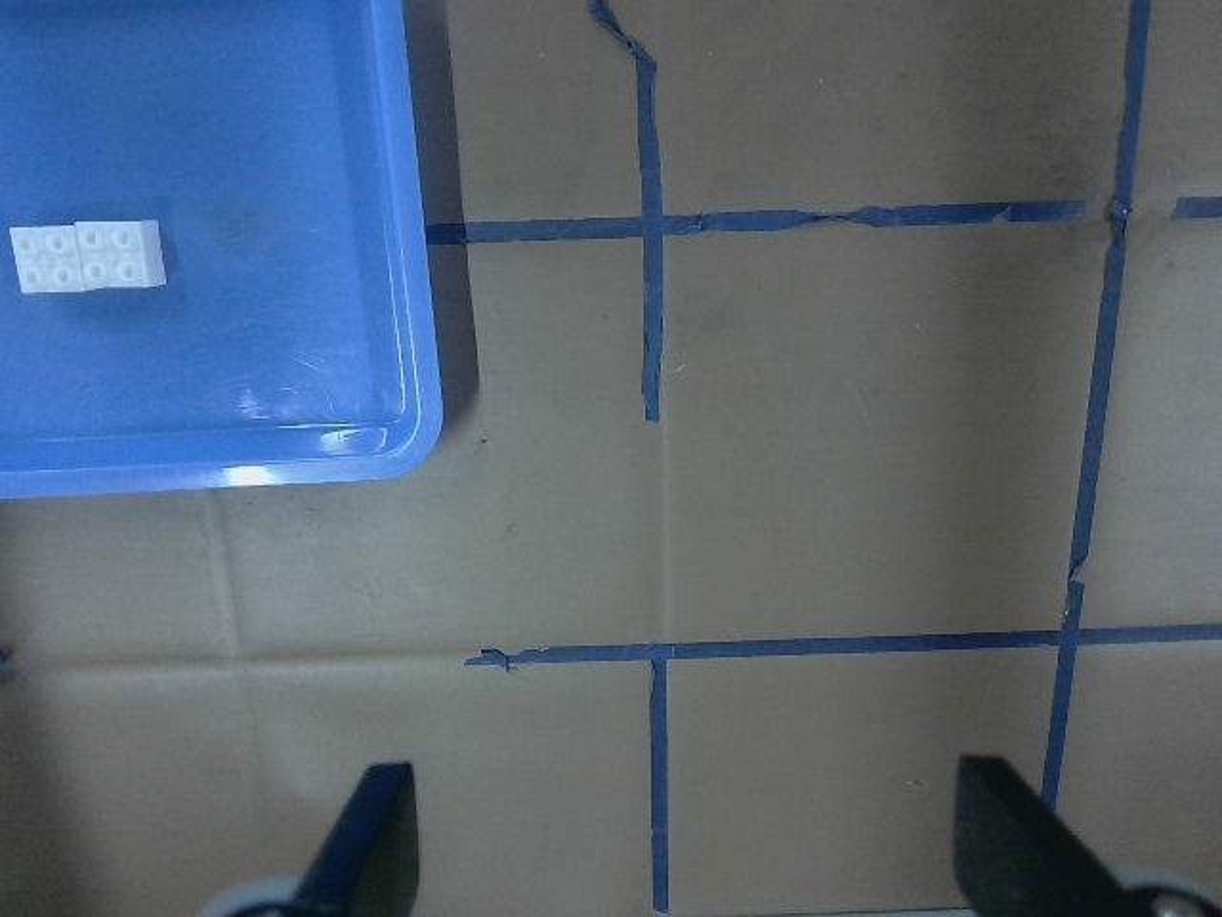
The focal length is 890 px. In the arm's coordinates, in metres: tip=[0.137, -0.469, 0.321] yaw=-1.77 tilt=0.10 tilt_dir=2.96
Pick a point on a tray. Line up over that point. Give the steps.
Tray: pixel (289, 325)
Where the gripper would land: (636, 437)
Offset right in the image ≈ -0.180 m
Offset up in the image ≈ 0.064 m
Image right, in the arm's axes = (cos(yaw), sin(yaw)) = (cos(-1.77), sin(-1.77)) = (-0.198, -0.980)
Image up, in the arm's axes = (-sin(yaw), cos(yaw)) = (0.980, -0.198)
Move = offset right × image right + offset up × image up = -0.180 × (-0.198, -0.980) + 0.064 × (0.980, -0.198) = (0.098, 0.164) m
New position = tip + move = (0.137, -0.469) + (0.098, 0.164) = (0.235, -0.305) m
Distance to move = √(0.098² + 0.164²) = 0.191 m
Lined up to begin with (within 0.02 m)? 0.191 ≥ 0.02, so no
